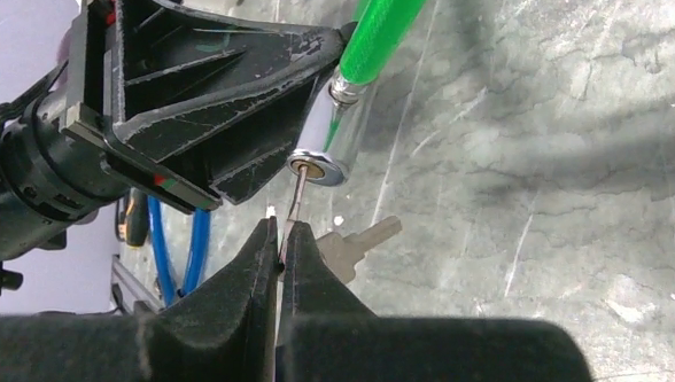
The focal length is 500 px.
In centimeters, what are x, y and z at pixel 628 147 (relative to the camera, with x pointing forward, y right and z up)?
(14.7, 8.3, 1.3)

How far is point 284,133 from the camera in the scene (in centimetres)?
19.0

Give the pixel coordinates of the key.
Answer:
(295, 203)

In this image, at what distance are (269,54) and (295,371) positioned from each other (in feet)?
0.509

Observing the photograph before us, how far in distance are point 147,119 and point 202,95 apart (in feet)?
0.066

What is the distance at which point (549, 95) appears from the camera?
0.168 meters

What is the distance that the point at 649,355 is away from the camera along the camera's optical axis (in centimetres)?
14.3

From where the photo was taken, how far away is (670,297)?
139 mm

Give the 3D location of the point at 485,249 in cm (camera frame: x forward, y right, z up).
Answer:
(18.9, 5.4, -2.1)

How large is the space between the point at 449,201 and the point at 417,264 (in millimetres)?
33

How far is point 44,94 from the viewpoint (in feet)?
0.708

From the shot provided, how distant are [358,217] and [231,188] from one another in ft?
0.242

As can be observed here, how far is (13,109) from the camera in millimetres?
219

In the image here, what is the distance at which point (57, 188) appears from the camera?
20.9cm

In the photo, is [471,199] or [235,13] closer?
[471,199]

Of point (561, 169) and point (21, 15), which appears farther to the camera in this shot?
point (21, 15)

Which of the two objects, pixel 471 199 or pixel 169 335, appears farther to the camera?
pixel 471 199

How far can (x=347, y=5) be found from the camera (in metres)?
0.263
